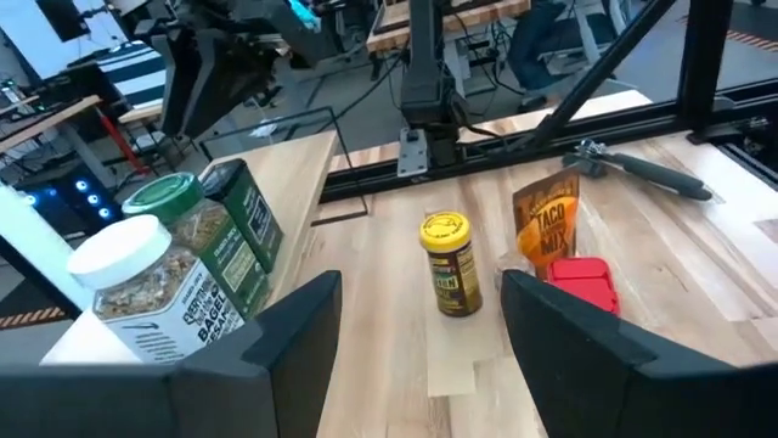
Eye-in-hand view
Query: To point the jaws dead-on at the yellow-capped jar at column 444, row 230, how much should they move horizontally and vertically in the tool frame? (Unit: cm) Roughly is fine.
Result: 4 cm right / 8 cm down
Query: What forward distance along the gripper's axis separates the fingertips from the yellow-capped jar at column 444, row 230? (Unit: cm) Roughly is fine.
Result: Around 25 cm
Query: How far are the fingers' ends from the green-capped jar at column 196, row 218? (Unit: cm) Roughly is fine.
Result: Around 18 cm
